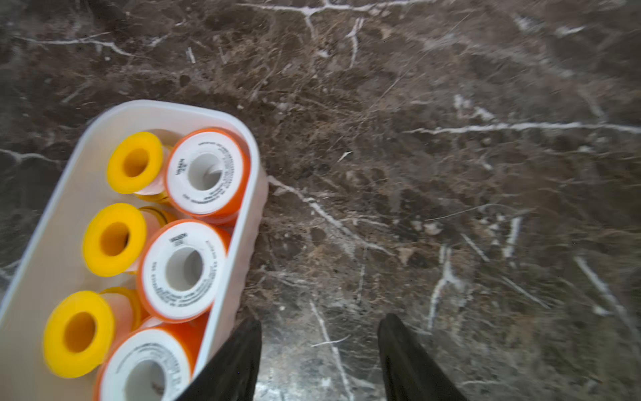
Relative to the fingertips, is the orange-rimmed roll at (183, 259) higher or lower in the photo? higher
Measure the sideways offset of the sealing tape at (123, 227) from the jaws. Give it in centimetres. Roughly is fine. left by 18 cm
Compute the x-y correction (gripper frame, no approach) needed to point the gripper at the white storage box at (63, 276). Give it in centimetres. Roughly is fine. left by 25 cm / down by 7 cm
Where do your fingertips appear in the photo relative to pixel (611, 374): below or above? above
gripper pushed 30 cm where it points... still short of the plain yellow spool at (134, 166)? no
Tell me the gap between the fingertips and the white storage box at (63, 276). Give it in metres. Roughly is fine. 0.27 m
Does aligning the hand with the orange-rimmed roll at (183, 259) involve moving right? no
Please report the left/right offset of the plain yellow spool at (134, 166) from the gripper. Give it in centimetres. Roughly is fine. left by 18 cm
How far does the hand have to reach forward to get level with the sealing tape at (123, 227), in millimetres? 105 mm
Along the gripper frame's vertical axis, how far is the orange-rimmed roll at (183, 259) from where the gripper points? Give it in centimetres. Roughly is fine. down by 4 cm
